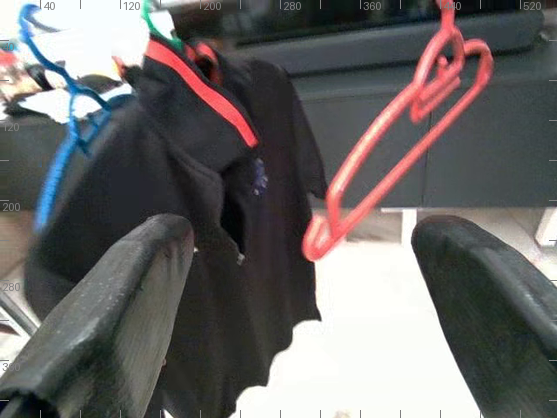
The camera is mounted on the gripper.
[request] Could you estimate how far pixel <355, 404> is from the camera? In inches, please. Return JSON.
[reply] {"result_in": 32}
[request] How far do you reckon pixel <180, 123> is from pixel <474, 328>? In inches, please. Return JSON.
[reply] {"result_in": 10}
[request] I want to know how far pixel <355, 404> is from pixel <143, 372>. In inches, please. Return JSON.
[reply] {"result_in": 34}
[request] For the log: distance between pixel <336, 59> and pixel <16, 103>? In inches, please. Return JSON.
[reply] {"result_in": 40}
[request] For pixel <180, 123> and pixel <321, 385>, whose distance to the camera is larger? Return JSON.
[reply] {"result": "pixel <321, 385>"}
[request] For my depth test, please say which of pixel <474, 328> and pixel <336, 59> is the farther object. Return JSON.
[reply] {"result": "pixel <336, 59>"}
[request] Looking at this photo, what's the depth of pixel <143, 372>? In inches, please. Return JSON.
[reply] {"result_in": 3}
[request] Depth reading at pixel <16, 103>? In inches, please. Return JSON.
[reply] {"result_in": 44}
